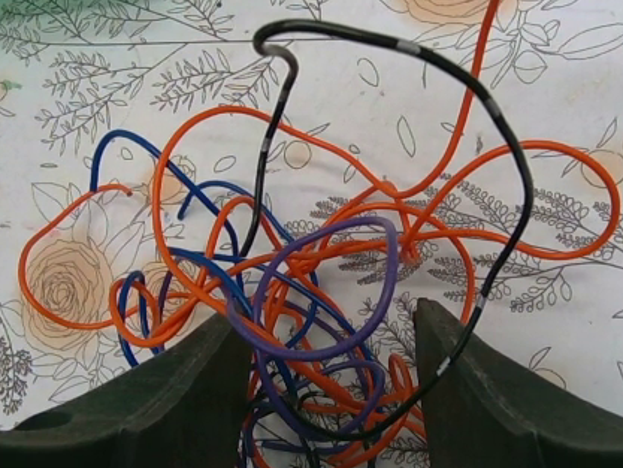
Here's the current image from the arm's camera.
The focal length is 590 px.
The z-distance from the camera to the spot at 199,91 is 20.3 cm.
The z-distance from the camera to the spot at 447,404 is 10.6 cm.
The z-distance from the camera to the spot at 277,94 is 19.2 cm.
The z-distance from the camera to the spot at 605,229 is 14.8 cm.
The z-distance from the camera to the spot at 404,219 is 16.7 cm.
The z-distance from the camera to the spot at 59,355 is 20.7 cm.
